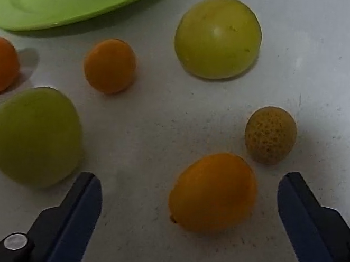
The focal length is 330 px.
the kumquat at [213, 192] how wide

about 1.5 inches

